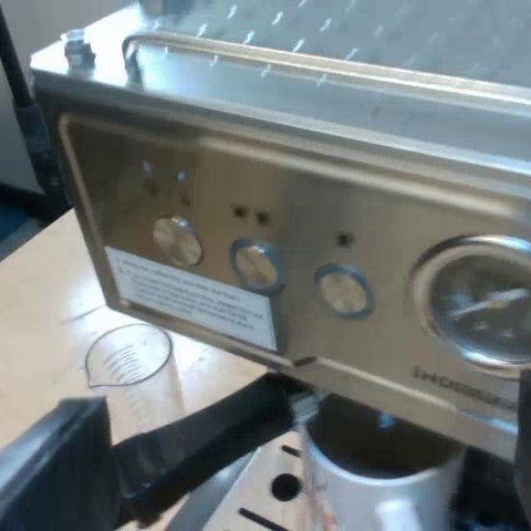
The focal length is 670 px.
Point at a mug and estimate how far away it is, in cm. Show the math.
Pixel: (379, 493)
Edges: (303, 462), (462, 462)
Apparent size = 462 - 303 = 159 px
Actual size ~ 7.2 cm
Distance from the camera = focal length * actual size / apparent size = 670 * 7.2 / 159 = 30.3 cm
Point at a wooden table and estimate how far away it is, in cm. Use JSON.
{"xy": [9, 354], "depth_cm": 56.8}
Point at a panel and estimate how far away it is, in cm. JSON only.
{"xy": [329, 256], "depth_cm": 19.4}
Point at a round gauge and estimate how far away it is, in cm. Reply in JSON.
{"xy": [496, 304], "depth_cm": 18.0}
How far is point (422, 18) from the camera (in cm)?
22.1
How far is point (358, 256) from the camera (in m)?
0.189
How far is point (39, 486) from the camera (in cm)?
8.1
